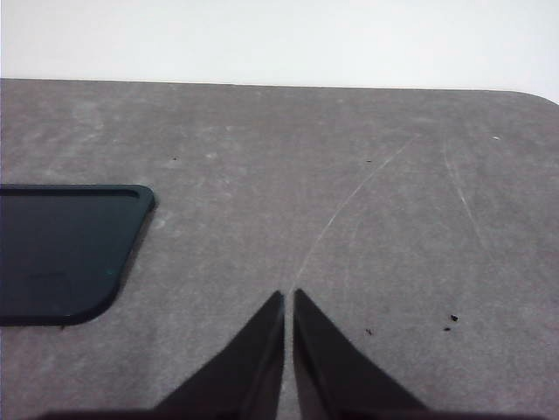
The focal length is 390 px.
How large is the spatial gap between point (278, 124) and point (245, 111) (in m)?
0.067

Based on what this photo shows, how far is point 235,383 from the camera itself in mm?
74

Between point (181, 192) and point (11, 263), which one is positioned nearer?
point (11, 263)

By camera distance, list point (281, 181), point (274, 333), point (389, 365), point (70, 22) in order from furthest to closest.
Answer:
point (70, 22) > point (281, 181) > point (389, 365) > point (274, 333)

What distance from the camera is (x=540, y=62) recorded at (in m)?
0.689

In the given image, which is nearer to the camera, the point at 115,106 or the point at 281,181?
the point at 281,181

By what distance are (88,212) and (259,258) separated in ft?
0.528

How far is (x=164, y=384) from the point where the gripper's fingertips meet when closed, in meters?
0.139

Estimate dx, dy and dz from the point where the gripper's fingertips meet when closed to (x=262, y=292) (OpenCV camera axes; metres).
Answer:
(-0.018, 0.031, 0.160)

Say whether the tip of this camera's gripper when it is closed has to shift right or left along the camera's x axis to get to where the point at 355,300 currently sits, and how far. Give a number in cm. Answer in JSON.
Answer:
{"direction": "right", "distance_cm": 4.9}

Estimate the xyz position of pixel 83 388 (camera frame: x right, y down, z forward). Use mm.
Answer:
(-112, 99, 218)

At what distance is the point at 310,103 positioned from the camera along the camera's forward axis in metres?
0.629

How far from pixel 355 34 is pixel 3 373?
63.8 cm

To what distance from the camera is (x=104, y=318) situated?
0.849 feet

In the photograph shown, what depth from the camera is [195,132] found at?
1.681 ft

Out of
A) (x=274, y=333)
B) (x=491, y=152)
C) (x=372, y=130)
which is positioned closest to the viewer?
(x=274, y=333)

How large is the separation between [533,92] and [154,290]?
747 millimetres

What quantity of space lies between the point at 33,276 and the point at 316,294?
7.96 inches

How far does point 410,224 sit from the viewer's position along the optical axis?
36.2 cm

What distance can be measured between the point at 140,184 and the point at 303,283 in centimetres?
20.9

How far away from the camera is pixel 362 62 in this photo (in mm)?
678

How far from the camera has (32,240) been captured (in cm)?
31.4

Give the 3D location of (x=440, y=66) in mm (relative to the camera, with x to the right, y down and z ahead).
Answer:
(267, -248, 687)

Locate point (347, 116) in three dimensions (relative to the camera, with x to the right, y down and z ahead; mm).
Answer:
(90, -137, 587)

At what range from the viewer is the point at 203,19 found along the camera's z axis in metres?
0.632

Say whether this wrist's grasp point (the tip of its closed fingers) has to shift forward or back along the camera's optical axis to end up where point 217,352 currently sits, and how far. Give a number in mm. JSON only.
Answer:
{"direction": "forward", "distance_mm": 118}

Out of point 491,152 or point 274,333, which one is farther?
point 491,152
